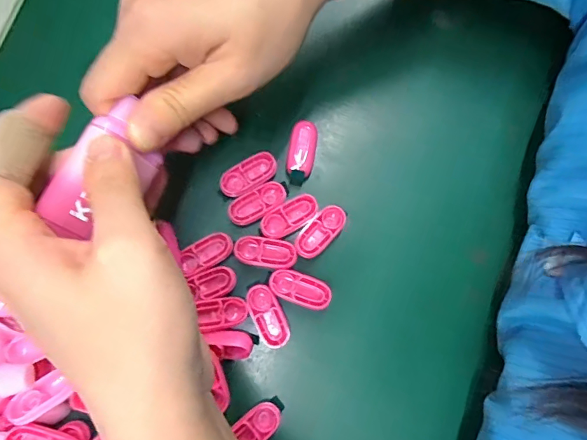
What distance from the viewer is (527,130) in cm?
25.9

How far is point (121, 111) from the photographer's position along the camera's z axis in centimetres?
18.0

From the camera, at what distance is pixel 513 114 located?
26.3 cm

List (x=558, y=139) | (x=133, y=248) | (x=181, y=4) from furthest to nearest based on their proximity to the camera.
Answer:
(x=558, y=139)
(x=181, y=4)
(x=133, y=248)

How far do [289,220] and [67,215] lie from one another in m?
0.11

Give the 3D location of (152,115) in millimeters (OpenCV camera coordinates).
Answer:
(-58, -43, 179)

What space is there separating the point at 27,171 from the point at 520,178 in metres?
0.25

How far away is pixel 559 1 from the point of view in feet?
0.77

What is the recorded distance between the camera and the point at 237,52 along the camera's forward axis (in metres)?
0.17

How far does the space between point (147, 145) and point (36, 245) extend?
2.33 inches

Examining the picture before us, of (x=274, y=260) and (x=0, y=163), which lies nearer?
(x=0, y=163)

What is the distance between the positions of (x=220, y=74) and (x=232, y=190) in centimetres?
7.8

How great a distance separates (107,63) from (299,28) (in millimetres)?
82

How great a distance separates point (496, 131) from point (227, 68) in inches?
6.87

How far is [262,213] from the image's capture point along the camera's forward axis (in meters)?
0.24

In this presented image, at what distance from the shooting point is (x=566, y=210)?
21.4 cm

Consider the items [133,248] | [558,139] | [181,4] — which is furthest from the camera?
[558,139]

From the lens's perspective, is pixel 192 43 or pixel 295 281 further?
pixel 295 281

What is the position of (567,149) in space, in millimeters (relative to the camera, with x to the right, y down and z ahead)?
(136, -35, 214)

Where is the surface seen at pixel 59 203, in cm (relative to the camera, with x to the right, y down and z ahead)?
(-9.0, -0.6, 16.6)

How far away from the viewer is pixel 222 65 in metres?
0.18

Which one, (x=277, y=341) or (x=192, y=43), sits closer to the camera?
(x=192, y=43)

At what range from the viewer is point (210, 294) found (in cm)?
22.9
